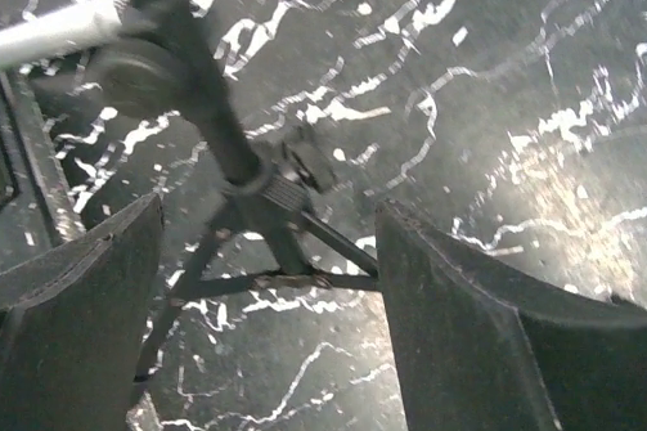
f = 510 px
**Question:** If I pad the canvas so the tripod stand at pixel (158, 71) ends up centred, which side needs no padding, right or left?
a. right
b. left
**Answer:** a.

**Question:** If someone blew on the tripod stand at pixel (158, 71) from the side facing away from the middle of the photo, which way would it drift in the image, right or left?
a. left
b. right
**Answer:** b.

